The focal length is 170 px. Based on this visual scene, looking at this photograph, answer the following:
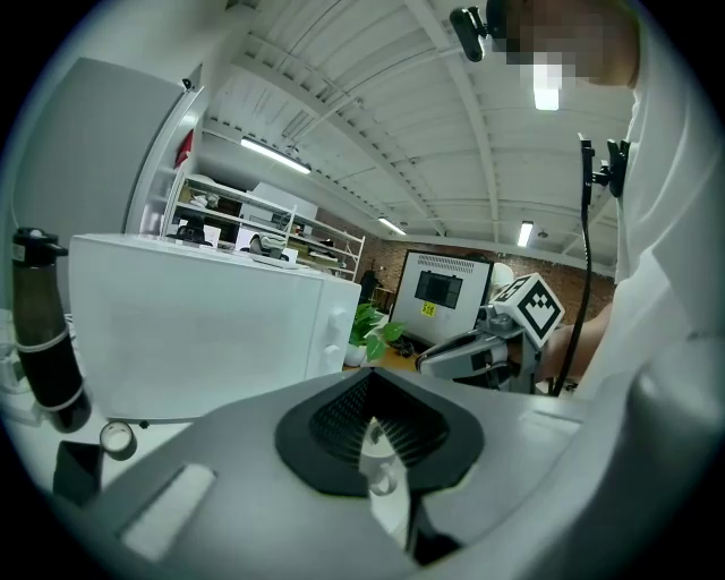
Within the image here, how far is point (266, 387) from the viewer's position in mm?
241

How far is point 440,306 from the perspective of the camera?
73.0 cm

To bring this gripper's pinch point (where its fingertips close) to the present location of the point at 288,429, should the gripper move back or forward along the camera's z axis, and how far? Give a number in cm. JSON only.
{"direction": "back", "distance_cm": 6.5}

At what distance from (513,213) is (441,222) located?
5.938ft

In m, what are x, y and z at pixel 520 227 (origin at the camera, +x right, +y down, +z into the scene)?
(3.330, -1.335, 2.824)

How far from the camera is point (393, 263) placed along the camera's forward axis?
4.81 m

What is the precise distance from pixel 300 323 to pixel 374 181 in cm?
365.0

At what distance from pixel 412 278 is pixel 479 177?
8.511ft

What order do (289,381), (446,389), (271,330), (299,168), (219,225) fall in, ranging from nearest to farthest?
(446,389), (271,330), (289,381), (299,168), (219,225)

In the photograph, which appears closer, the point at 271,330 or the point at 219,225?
the point at 271,330

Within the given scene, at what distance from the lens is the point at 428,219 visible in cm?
377.5

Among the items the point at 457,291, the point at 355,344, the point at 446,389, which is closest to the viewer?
the point at 446,389

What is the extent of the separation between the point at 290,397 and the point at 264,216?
15.465 feet

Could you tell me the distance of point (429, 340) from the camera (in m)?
0.74

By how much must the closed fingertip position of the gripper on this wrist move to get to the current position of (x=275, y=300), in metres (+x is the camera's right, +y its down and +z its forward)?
(-0.137, -0.036, 0.119)

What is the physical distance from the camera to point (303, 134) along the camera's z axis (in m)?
1.75

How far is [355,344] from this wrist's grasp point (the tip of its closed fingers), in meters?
0.42

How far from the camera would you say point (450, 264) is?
71.7 cm

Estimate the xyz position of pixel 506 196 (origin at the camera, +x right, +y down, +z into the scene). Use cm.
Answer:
(242.2, -159.1, 223.2)

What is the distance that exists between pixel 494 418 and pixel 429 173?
328.7 cm

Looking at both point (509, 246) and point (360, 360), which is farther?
point (509, 246)

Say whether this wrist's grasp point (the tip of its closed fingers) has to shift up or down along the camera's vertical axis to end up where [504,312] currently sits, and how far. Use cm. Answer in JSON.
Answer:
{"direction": "up", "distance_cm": 2.3}

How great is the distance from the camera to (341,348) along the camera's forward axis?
349mm

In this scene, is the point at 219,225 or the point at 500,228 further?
the point at 500,228

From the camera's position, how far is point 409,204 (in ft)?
12.24

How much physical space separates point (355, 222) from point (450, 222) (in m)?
2.49

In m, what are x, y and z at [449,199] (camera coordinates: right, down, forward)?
(1.696, -1.817, 3.059)
